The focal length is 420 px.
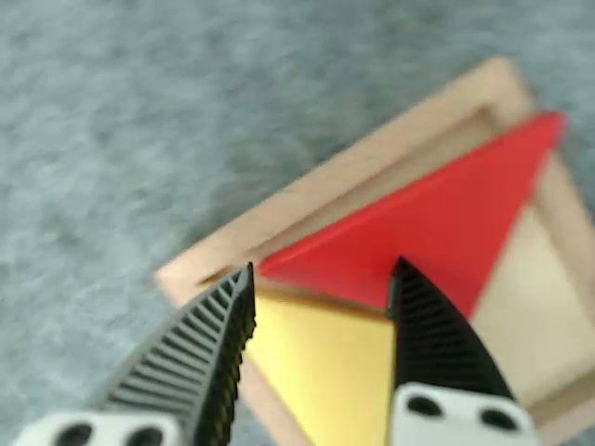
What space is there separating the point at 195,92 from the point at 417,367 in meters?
0.098

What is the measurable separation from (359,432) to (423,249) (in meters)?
0.066

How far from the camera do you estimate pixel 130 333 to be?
14.3 centimetres

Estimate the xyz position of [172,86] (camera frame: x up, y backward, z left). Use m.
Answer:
(0.042, -0.128, 0.037)

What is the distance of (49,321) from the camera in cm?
14.2

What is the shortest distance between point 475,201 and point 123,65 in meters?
0.111

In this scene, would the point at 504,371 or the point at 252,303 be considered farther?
the point at 504,371

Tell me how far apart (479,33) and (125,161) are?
0.373 feet

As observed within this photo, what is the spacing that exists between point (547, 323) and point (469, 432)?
9.0 centimetres

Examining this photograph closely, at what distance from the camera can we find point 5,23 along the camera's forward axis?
0.125 meters

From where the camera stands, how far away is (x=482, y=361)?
0.282ft

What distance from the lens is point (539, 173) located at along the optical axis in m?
0.128

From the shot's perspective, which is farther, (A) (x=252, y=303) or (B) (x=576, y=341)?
(B) (x=576, y=341)

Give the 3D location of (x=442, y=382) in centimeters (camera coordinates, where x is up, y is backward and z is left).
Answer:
(-3.1, -8.2, -2.9)

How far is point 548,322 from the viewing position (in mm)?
140

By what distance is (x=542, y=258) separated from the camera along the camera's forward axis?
5.34 inches

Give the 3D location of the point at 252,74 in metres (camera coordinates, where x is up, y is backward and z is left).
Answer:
(0.045, -0.127, 0.013)

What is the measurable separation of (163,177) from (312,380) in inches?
3.18

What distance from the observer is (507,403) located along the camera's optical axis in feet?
0.243

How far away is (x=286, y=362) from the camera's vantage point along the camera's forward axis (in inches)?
5.29
